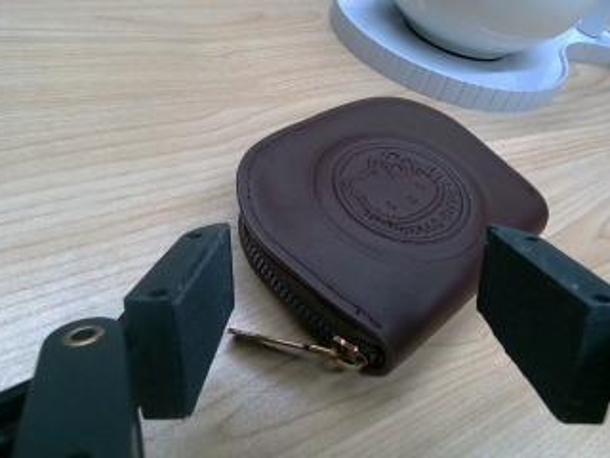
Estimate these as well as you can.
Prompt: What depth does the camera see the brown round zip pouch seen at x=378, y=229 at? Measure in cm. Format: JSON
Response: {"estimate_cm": 13.2}

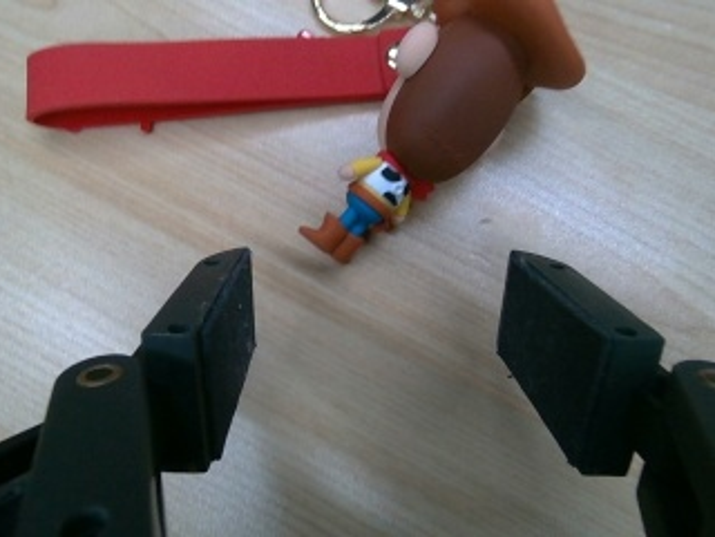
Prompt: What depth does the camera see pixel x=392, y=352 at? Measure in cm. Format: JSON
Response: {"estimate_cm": 11.7}

